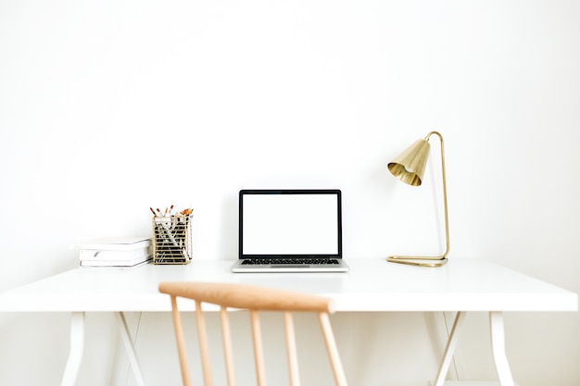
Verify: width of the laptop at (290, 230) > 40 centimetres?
no
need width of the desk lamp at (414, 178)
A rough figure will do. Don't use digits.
fifteen centimetres
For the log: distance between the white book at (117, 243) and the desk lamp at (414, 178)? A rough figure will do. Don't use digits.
ninety centimetres
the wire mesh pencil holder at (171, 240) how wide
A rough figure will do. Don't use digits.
eleven centimetres
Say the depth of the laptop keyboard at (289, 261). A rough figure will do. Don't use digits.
one hundred ninety-eight centimetres
